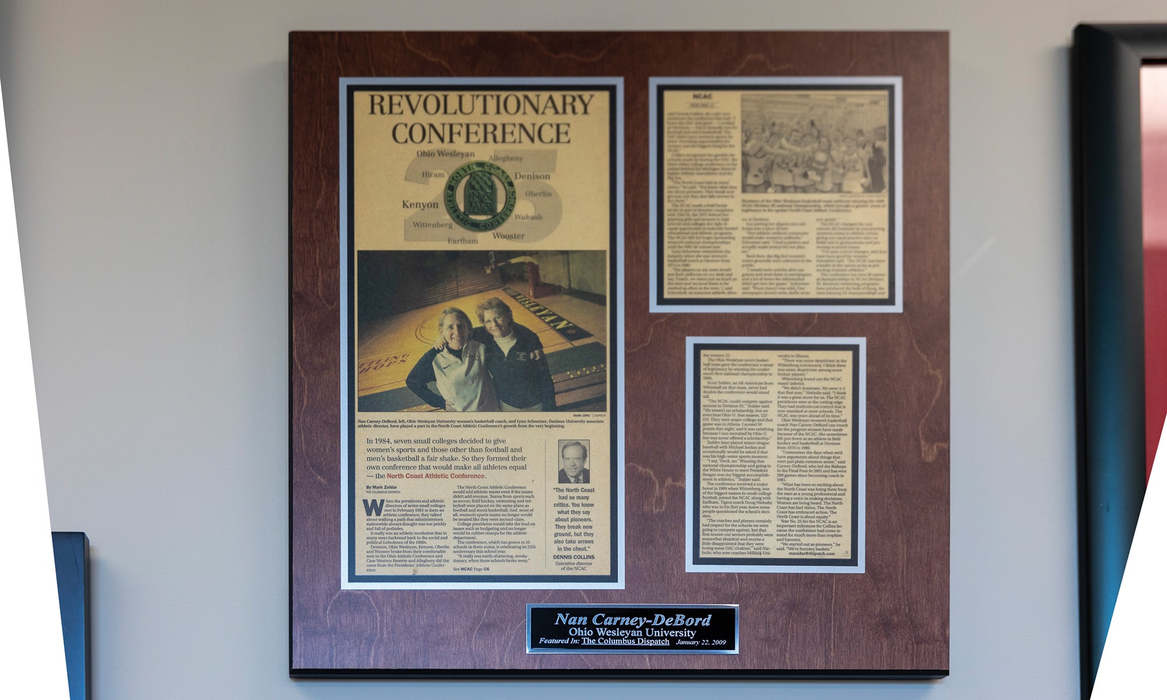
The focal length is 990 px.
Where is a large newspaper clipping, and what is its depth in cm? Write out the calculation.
Pixel: (482, 335)
Endpoints: (478, 83), (482, 587)
Size in the image = √((482 − 478)² + (587 − 83)²) = 504 px
True size ≈ 32.2 cm
Depth = focal length × true size / size in the image = 990 × 32.2 / 504 = 63.3 cm
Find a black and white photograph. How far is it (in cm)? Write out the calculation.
Pixel: (814, 141)
Endpoints: (741, 142), (887, 141)
Size in the image = √((887 − 741)² + (142 − 141)²) = 146 px
True size ≈ 9.3 cm
Depth = focal length × true size / size in the image = 990 × 9.3 / 146 = 63.1 cm
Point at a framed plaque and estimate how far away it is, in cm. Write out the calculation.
Pixel: (602, 395)
Endpoints: (289, 283), (947, 433)
Size in the image = √((947 − 289)² + (433 − 283)²) = 675 px
True size ≈ 43.1 cm
Depth = focal length × true size / size in the image = 990 × 43.1 / 675 = 63.2 cm
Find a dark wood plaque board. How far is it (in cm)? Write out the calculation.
Pixel: (653, 391)
Endpoints: (289, 260), (947, 503)
Size in the image = √((947 − 289)² + (503 − 260)²) = 701 px
True size ≈ 44.7 cm
Depth = focal length × true size / size in the image = 990 × 44.7 / 701 = 63.1 cm
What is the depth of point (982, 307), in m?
0.648
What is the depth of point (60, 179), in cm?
64.7
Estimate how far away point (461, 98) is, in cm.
63.6
